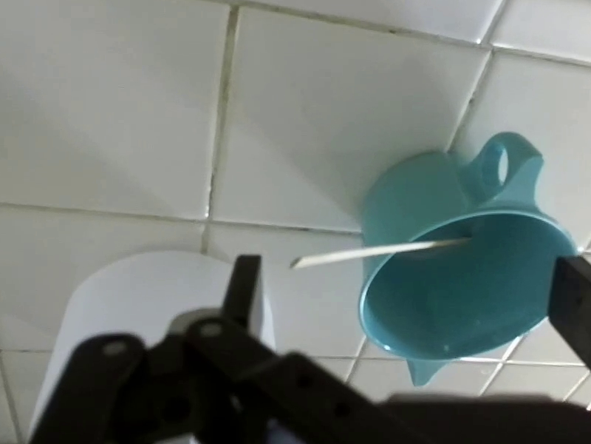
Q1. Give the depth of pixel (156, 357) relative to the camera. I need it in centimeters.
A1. 11.4 centimetres

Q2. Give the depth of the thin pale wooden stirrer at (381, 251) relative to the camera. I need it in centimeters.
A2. 23.1 centimetres

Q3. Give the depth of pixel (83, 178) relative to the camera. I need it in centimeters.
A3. 25.7 centimetres

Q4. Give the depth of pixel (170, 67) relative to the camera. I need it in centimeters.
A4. 22.7 centimetres

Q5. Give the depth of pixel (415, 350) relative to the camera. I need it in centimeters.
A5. 26.6 centimetres

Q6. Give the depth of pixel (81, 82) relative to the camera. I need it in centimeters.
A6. 22.8 centimetres

